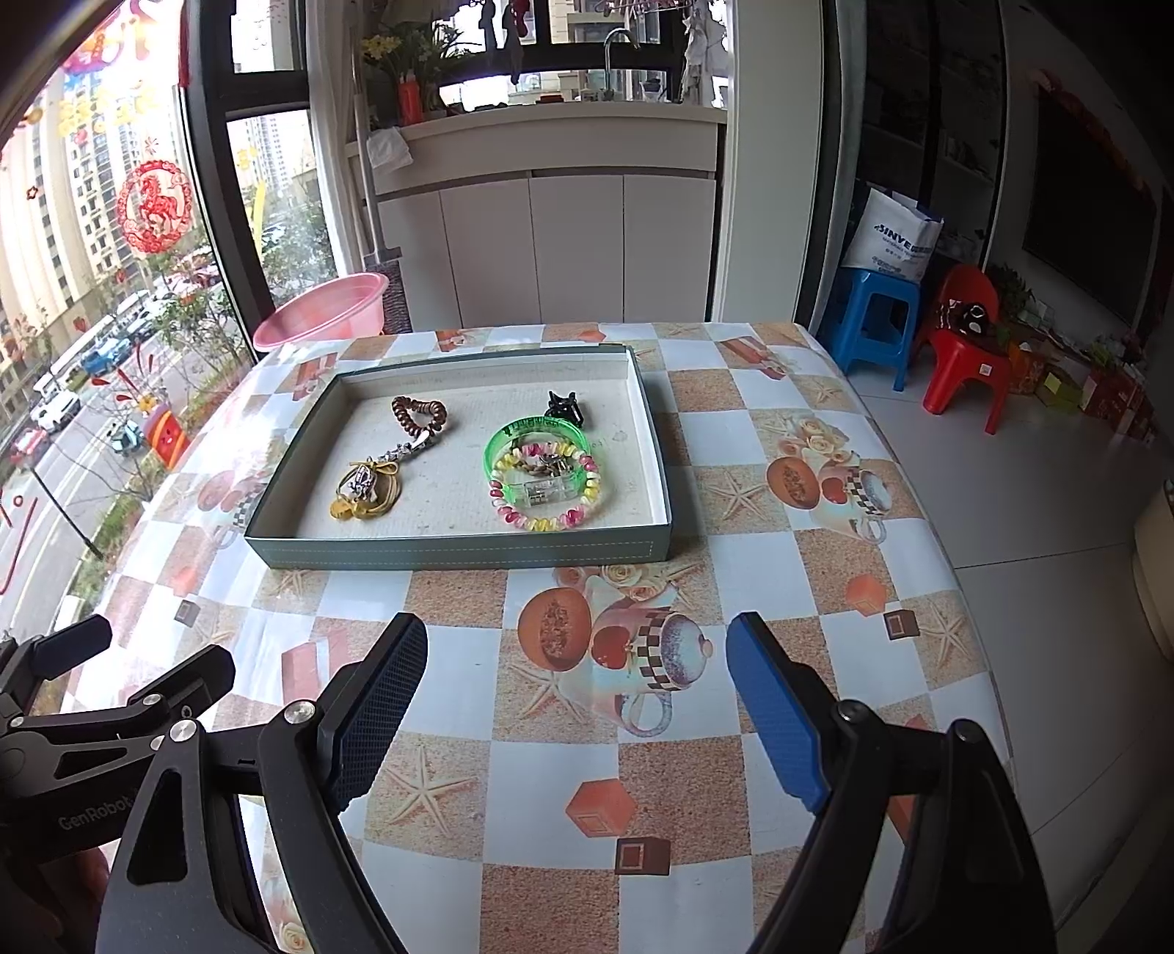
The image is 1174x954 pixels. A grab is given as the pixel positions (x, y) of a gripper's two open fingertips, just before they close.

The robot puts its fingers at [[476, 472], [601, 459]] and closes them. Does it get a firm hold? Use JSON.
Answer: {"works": true}

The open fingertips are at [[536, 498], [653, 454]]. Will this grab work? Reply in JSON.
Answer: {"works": false, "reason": "blocked"}

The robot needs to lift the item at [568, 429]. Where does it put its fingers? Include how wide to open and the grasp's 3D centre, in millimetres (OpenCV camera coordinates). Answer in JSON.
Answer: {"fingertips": [[475, 477], [602, 455]], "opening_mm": 90, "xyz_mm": [-25, -25, 314]}

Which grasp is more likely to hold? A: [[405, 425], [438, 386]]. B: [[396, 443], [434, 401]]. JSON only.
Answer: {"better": "B", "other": "finger_hits_object"}

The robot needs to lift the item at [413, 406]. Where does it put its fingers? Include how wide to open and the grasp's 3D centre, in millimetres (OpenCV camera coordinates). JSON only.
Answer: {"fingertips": [[382, 450], [429, 463]], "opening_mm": 51, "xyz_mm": [-136, -36, 342]}

